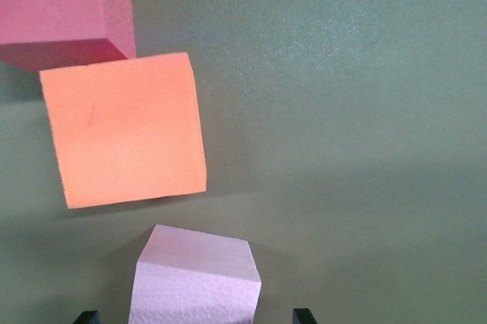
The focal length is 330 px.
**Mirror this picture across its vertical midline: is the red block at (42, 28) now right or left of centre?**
Right

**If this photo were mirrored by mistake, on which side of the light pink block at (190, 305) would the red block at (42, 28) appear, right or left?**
Right

